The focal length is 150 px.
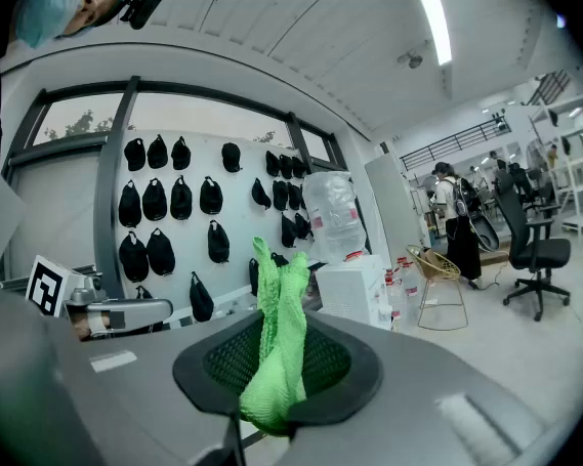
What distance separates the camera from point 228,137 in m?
1.129

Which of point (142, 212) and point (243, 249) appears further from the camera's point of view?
point (243, 249)

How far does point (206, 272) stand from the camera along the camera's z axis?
84.5 centimetres

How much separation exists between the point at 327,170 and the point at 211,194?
4.890 feet

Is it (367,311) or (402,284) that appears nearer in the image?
(367,311)

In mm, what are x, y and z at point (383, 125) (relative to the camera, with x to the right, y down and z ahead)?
(2015, -2306, 2712)

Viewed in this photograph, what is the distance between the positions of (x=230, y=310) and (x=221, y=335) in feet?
3.403

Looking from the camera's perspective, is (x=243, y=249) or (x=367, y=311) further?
(x=243, y=249)

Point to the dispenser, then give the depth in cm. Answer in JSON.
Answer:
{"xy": [355, 289], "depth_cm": 67.7}

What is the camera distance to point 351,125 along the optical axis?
2312 millimetres

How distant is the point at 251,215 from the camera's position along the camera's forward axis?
1133 mm

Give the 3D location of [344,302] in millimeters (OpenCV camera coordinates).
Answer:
(272, 349, 726)

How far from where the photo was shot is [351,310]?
70.0 cm

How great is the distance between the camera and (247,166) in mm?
1197

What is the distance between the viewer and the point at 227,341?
2.43 inches

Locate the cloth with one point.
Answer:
(281, 335)

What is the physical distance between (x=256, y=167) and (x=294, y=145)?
0.728 m

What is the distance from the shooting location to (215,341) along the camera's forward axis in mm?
58

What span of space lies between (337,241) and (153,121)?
60.59 inches
